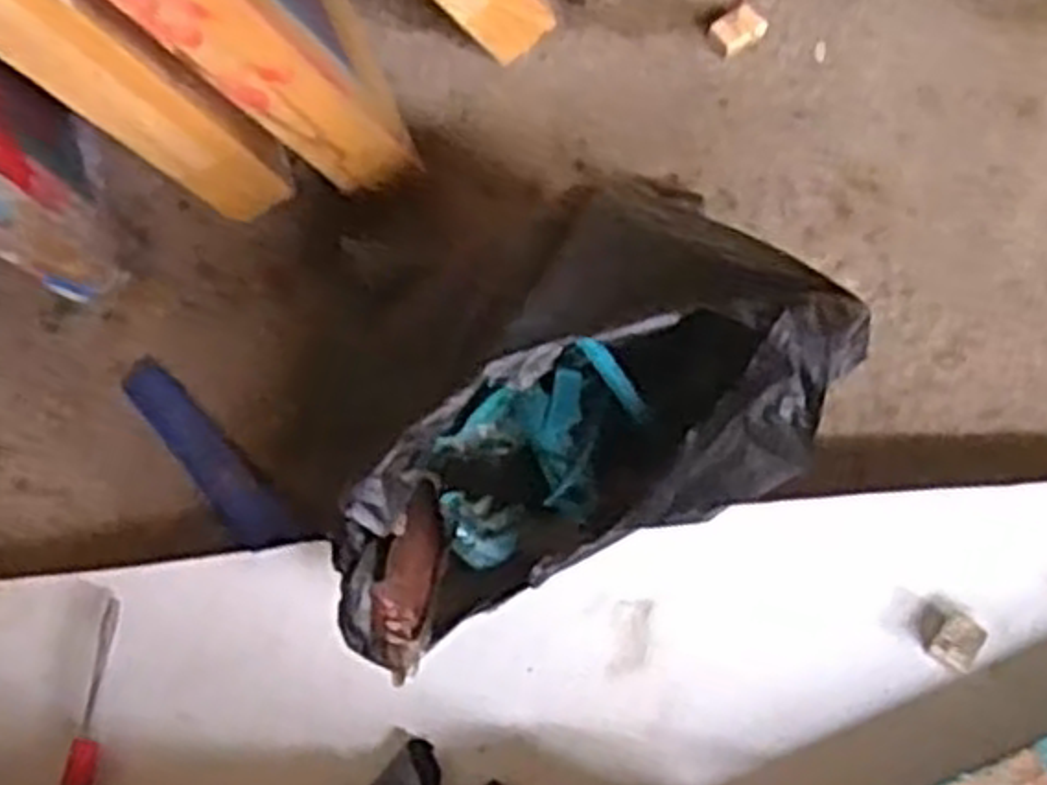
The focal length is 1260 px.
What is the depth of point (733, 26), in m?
0.699
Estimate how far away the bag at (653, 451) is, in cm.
51.6
